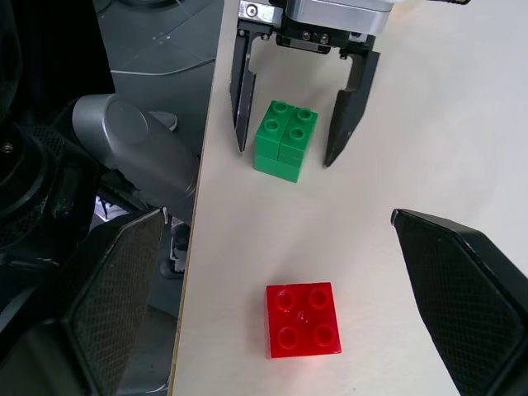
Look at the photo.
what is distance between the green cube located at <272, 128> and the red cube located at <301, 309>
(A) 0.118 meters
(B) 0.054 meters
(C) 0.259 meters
(A)
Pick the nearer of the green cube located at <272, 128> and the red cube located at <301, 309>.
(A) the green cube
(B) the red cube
(B)
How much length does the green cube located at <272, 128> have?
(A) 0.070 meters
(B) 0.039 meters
(B)
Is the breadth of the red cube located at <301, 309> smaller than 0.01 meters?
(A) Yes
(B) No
(B)
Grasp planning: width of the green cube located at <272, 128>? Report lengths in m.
0.016 meters
